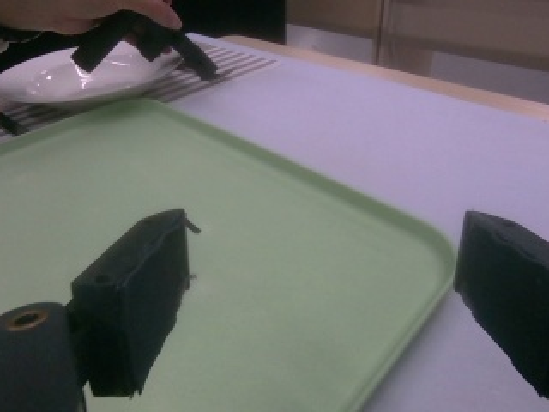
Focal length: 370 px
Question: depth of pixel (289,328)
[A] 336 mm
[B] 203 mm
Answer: B

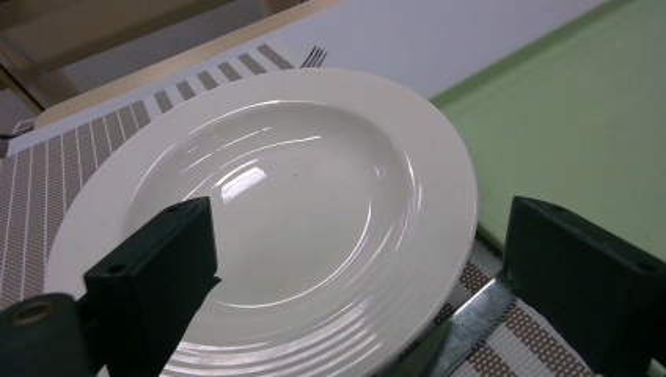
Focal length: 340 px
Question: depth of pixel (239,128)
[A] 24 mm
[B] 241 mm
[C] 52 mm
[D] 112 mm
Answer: B

